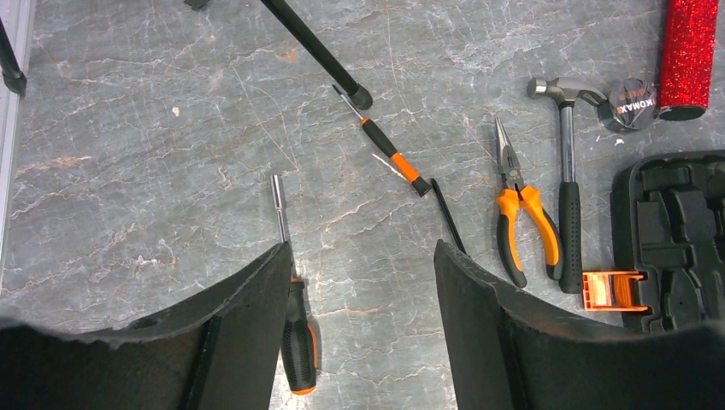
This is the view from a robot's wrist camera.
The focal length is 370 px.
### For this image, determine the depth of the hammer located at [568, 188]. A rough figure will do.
36 centimetres

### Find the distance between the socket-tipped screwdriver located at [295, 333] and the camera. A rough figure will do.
32 centimetres

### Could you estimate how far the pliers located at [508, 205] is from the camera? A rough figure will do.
35 centimetres

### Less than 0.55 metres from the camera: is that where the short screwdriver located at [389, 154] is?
yes

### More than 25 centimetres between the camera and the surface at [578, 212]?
yes

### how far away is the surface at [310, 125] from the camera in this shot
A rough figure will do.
37 centimetres

